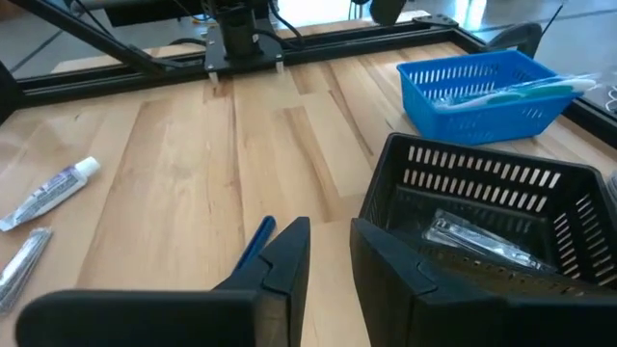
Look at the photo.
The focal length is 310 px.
To bring the tube at (69,181) to the middle of the view, should the viewport pan left or right?
left
Would the tube at (69,181) be right of centre in a horizontally flipped copy of this image?
yes
